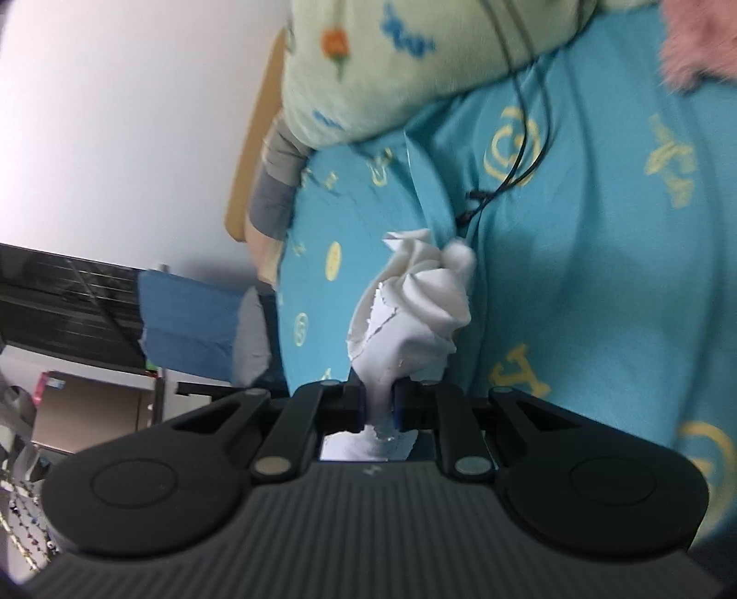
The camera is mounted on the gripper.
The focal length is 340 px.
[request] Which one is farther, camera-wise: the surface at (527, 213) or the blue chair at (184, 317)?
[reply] The blue chair at (184, 317) is the more distant one.
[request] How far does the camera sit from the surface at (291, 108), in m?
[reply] It's 0.507 m away.
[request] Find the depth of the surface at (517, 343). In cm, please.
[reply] It's roughly 25.2 cm from the lens.
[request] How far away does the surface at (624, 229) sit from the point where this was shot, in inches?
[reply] It's 7.2 in away.
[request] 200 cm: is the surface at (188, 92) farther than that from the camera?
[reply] no
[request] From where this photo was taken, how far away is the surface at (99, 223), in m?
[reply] I'd estimate 1.175 m.
